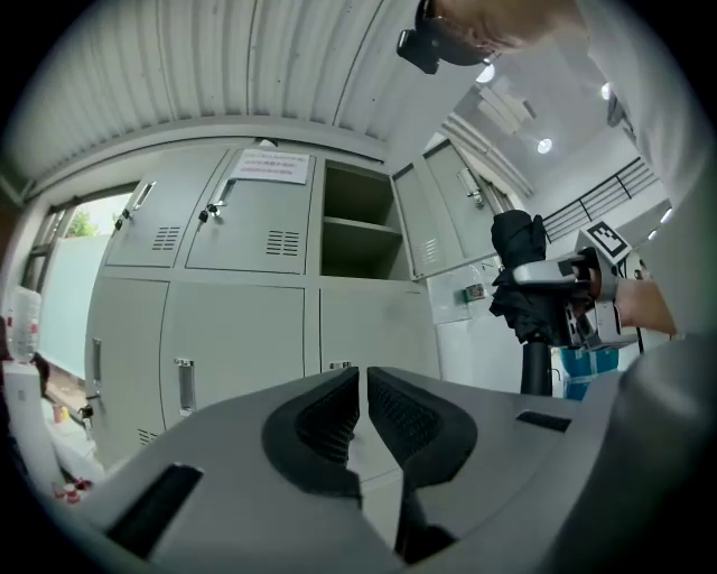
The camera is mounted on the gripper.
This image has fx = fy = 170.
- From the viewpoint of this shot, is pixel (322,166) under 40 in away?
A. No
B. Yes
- B
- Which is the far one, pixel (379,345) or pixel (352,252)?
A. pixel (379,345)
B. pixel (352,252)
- B
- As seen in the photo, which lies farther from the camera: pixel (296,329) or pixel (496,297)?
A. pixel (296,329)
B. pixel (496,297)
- A
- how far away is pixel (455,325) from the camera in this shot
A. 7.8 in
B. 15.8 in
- B
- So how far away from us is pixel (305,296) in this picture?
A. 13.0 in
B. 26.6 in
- A
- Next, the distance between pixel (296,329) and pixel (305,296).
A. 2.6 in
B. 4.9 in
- A
